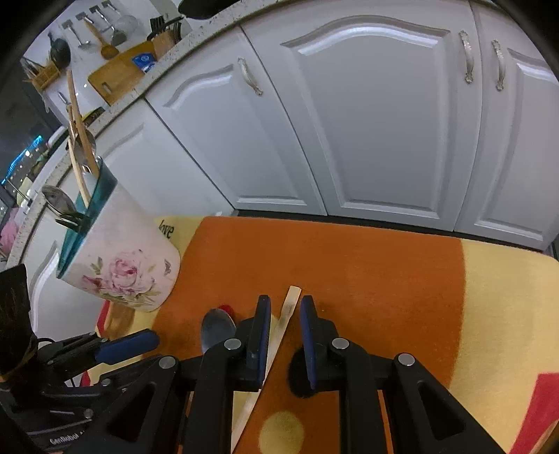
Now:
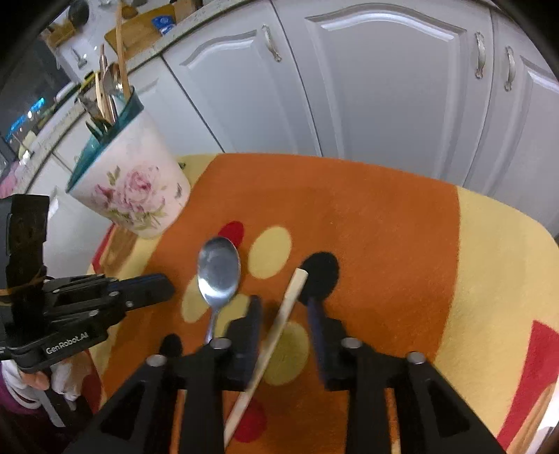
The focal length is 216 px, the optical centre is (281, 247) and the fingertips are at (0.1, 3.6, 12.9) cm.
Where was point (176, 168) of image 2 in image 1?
[162, 241]
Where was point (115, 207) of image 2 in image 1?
[106, 292]
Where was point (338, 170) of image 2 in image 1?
[327, 234]
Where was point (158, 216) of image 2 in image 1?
[150, 295]
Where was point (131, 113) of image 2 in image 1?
[105, 192]
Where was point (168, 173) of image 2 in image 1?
[153, 252]
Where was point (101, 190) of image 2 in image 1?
[89, 279]
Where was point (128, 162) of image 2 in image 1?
[108, 251]
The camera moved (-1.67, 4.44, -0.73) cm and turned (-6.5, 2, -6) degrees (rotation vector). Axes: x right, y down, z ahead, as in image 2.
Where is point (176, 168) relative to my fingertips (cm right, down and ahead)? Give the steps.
Match in image 1: (162, 241)
Lens distortion: too large to triangulate
Depth ≈ 20.0 cm
Right of the camera ≈ -11.2 cm
Down from the camera ≈ -8.4 cm
From the fingertips = (right, down, depth) - fingertips = (-11.2, -8.4, 20.0) - (0.1, 3.6, 12.9) = (-11.3, -12.0, 7.1) cm
If I closed now, would that point be between the fingertips? no
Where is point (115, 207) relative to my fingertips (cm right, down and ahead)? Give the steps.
Match in image 1: (106, 292)
Lens distortion: too large to triangulate
Depth ≈ 15.3 cm
Right of the camera ≈ -15.3 cm
Down from the camera ≈ -3.7 cm
From the fingertips = (right, down, depth) - fingertips = (-15.3, -3.7, 15.3) - (0.1, 3.6, 12.9) = (-15.4, -7.3, 2.4) cm
If I closed now, would that point be between the fingertips? no
